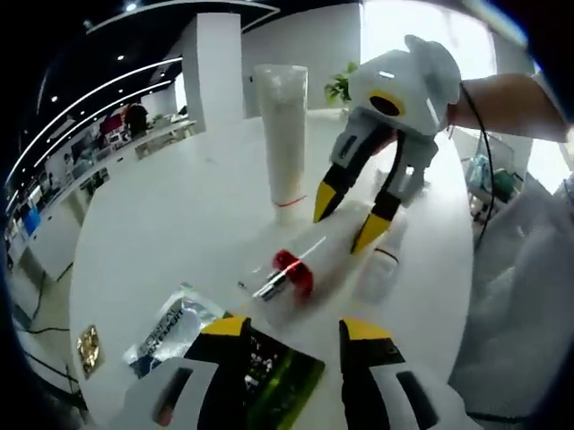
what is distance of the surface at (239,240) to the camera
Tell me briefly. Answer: Around 22.4 cm.
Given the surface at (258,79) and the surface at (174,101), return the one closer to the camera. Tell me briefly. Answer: Looks like the surface at (258,79).
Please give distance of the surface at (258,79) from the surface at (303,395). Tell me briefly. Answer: 25.5 cm
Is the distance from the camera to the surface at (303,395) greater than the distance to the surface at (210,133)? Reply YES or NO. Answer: NO
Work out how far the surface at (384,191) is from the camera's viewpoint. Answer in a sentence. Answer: I'd estimate 15.1 cm.
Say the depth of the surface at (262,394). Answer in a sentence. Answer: Its depth is about 10.0 cm.
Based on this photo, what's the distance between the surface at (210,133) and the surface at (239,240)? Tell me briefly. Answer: ~83.5 cm
